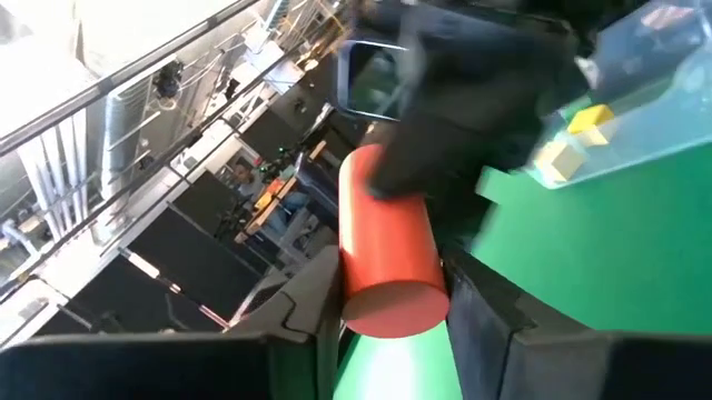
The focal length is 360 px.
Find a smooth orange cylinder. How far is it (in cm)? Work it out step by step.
Pixel: (396, 306)
Endpoints: (339, 243), (433, 238)
Size in pixels = sqrt((433 - 339)^2 + (243 - 238)^2) = 94 px
Real size ≈ 2.6 cm
Depth = focal length * real size / size in pixels = 360 * 2.6 / 94 = 10.0 cm
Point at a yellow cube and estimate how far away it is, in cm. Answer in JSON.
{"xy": [594, 135], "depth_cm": 32.4}
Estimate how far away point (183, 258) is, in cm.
345.4
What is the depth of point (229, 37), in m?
4.049
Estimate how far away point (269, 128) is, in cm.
394.9
